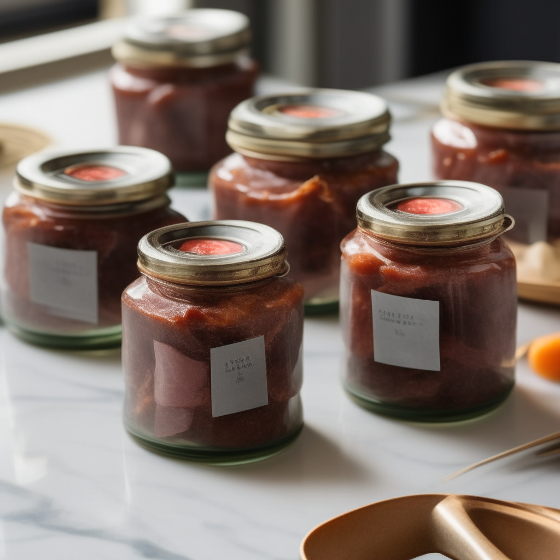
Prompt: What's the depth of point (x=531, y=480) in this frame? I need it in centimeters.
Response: 59.7 cm

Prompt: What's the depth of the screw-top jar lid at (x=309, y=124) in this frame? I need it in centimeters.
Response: 70.1 cm

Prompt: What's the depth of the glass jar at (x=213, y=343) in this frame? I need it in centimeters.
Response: 57.8 cm

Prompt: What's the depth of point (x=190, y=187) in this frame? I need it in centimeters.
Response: 87.8 cm

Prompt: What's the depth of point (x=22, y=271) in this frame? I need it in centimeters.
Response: 68.2 cm

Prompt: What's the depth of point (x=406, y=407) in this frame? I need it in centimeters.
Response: 62.7 cm

